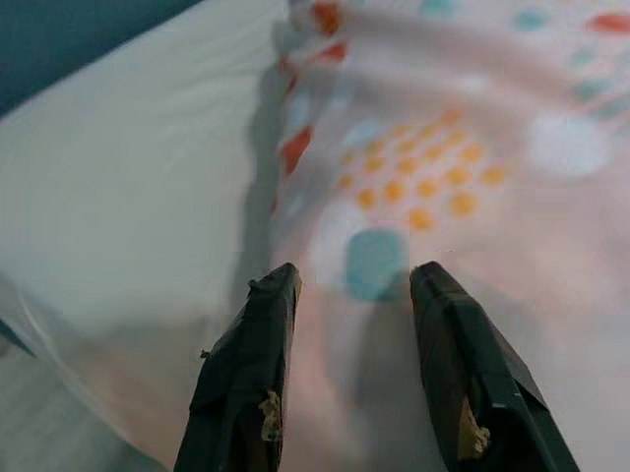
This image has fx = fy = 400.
From the look of it, the spot at pixel (405, 277) is 11.4 cm from the camera.
The camera sees the spot at pixel (336, 234) at a depth of 12.8 cm.
The distance of the spot at pixel (39, 97) from the spot at pixel (511, 400) is about 41.9 cm.
The camera sees the spot at pixel (39, 97) at a depth of 34.8 cm.
The range from the camera to the spot at pixel (346, 329) is 11.1 cm.
